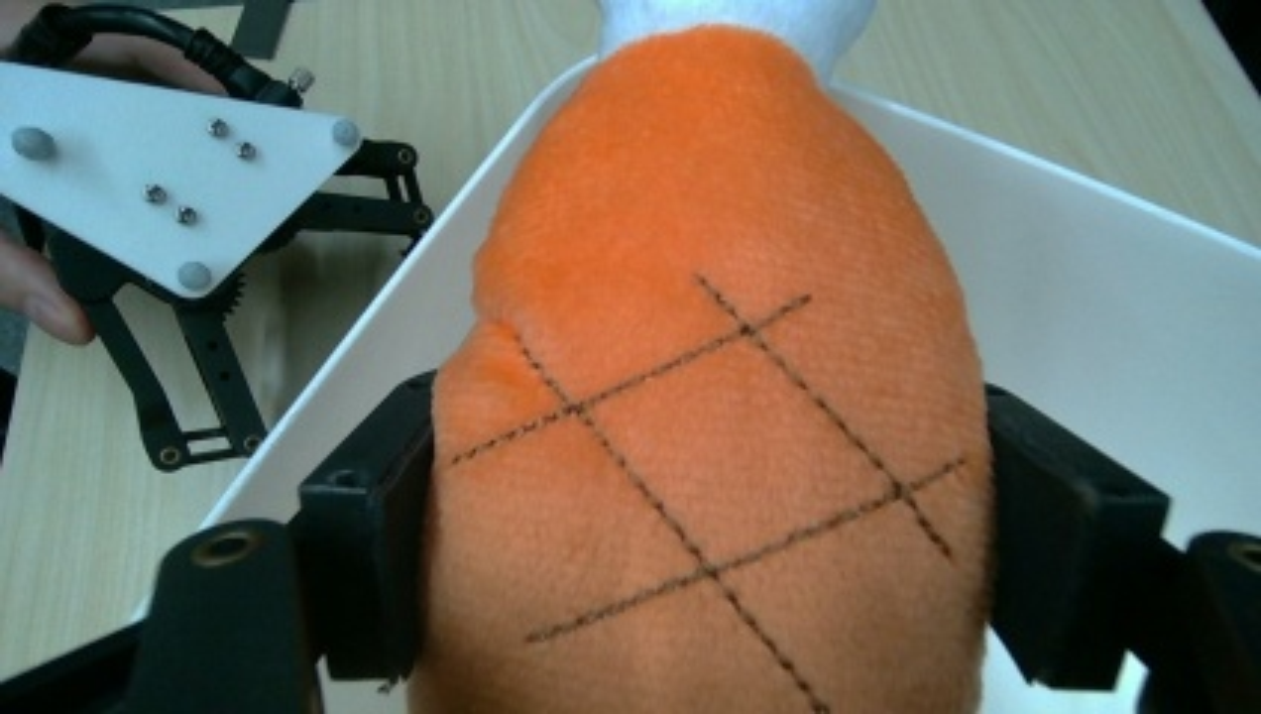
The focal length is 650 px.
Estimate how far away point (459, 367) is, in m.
0.077
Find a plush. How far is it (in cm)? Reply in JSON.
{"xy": [700, 298], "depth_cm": 6.9}
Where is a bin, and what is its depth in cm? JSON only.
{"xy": [1087, 284], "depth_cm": 15.9}
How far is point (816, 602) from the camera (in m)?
0.064
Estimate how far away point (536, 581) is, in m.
0.066
